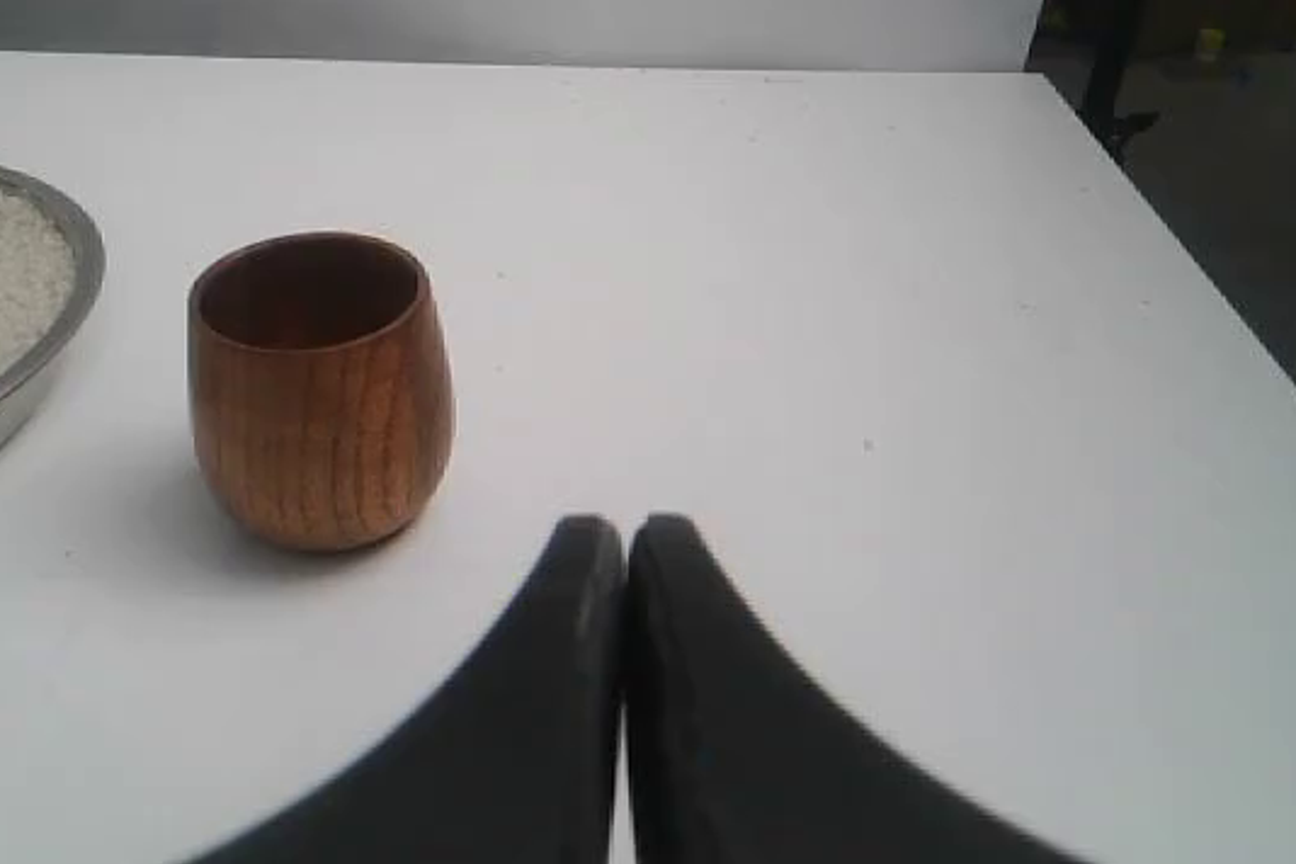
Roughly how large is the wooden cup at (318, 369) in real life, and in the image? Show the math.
Physical size ≈ 9.5 cm
Opposite edges: (306, 233), (335, 552)
Apparent size = √((335 - 306)² + (552 - 233)²) = 320 px
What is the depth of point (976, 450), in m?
0.41
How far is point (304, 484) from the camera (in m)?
0.33
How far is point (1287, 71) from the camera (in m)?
2.62
